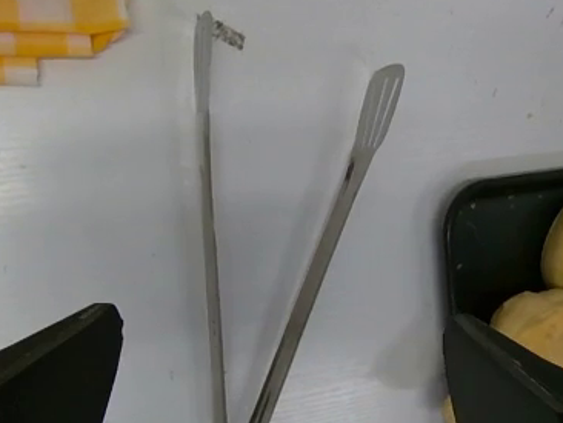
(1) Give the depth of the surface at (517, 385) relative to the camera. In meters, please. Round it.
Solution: 0.09 m
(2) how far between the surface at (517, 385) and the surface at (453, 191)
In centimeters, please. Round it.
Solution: 35 cm
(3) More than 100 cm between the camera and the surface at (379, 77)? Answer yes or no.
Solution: no
